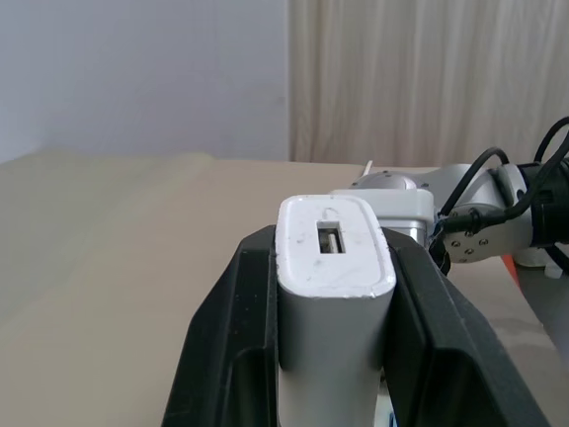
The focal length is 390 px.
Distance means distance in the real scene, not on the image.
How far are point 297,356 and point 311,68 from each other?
3.820 feet

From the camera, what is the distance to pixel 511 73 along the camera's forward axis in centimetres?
112.4

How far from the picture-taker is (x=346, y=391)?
78 millimetres

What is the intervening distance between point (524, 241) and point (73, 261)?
433mm

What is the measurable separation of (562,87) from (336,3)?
70.6cm

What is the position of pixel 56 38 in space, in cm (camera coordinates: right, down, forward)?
(-51.3, -39.6, 86.3)

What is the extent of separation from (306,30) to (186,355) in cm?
117.3

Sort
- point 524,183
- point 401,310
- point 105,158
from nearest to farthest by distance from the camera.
point 401,310 < point 524,183 < point 105,158

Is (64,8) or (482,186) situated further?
(64,8)

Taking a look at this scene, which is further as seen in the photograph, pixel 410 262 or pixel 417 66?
pixel 417 66

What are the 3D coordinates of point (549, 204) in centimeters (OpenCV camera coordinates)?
(16.7, -0.6, 24.4)

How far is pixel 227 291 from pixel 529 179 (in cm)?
25.3

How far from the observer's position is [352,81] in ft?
3.783

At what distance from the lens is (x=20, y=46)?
80.7 cm

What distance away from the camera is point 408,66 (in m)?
1.130

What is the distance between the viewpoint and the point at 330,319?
69mm

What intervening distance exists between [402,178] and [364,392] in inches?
6.75

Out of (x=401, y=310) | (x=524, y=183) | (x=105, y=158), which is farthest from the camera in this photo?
(x=105, y=158)

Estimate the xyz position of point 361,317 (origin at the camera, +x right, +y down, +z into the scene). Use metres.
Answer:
(0.013, 0.018, 0.069)

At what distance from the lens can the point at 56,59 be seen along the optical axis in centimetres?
86.9

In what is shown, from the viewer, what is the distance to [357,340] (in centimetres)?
7.1

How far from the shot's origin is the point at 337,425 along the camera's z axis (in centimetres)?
8.3
